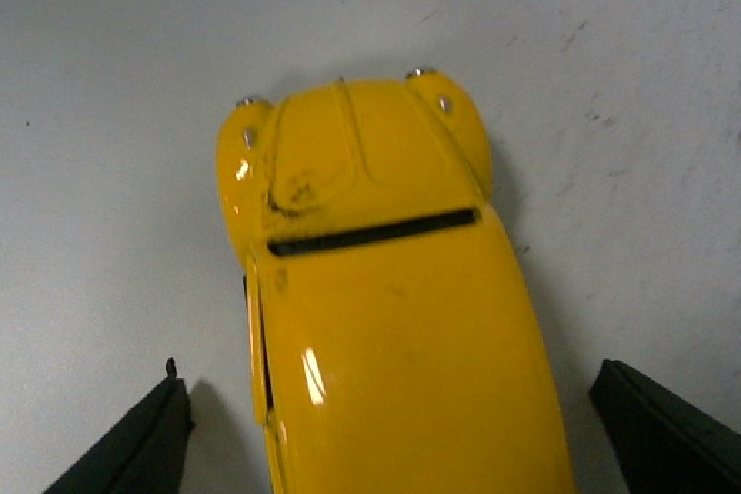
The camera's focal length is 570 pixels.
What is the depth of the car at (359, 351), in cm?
8.5
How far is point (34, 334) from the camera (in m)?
0.108
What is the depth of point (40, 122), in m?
0.120
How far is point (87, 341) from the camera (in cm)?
10.8
